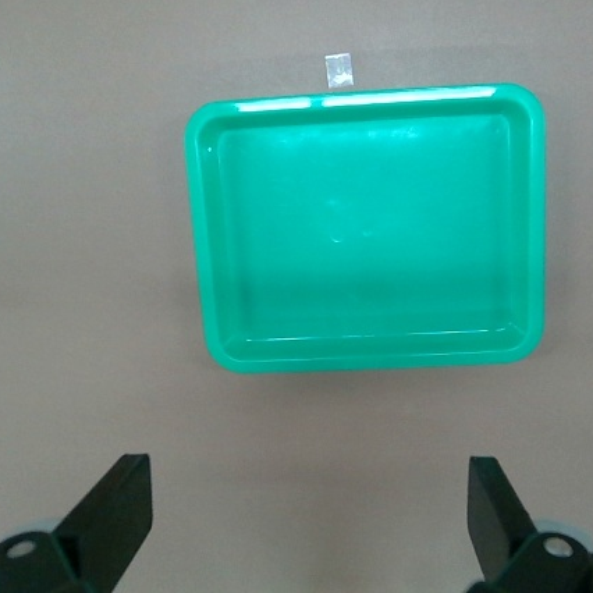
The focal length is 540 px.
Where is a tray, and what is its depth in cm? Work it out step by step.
Location: (370, 223)
Opposite edges: (194, 238), (543, 221)
Size in pixels = √((543 − 194)² + (238 − 221)²) = 349 px
Real size ≈ 33.0 cm
Distance = focal length × real size / size in pixels = 540 × 33.0 / 349 = 51.1 cm
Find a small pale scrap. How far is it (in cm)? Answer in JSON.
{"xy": [338, 70], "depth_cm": 51.1}
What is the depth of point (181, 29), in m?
0.508
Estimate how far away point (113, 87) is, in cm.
52.1
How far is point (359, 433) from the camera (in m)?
0.578
